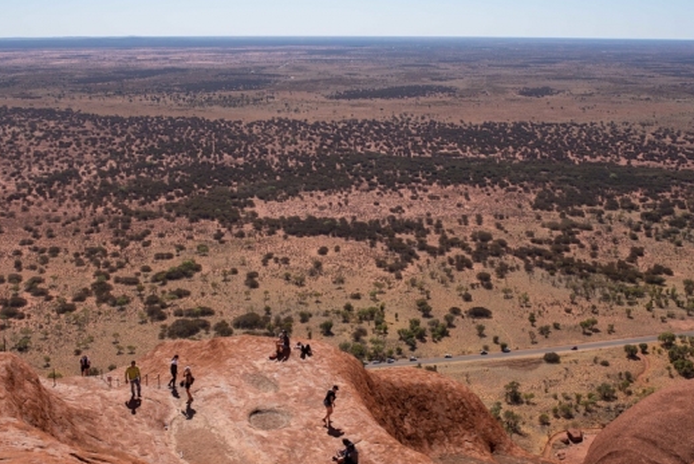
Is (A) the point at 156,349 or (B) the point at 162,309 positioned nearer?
(A) the point at 156,349

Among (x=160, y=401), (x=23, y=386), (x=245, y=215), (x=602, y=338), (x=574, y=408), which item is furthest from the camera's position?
(x=245, y=215)

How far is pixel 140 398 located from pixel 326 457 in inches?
265

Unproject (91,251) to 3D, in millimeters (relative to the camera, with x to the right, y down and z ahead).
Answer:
(-23303, 1775, 52418)

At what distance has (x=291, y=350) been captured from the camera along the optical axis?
75.7 feet

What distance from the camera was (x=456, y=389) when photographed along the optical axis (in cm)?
2351

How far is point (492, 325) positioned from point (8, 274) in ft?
127

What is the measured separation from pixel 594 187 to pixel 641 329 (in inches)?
1649

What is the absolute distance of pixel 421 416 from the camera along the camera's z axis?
74.0ft

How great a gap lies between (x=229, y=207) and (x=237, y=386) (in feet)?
160

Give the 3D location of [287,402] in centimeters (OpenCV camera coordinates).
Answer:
(-202, 574, 1969)

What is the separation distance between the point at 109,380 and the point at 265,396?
623 centimetres

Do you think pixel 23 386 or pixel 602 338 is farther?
pixel 602 338

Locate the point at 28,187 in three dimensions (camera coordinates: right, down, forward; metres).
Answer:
(-40.27, -5.67, 72.17)

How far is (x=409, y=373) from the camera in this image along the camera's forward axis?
2415cm

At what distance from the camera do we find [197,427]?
18.2 metres

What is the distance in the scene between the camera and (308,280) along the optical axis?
48.7m

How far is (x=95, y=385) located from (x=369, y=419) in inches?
382

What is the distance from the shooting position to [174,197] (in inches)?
2799

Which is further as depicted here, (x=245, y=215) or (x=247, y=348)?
(x=245, y=215)

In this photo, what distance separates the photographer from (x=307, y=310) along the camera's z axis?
141ft

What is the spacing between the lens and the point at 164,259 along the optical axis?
171 ft

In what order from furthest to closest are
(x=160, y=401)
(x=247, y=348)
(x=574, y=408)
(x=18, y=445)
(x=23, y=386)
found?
(x=574, y=408)
(x=247, y=348)
(x=160, y=401)
(x=23, y=386)
(x=18, y=445)
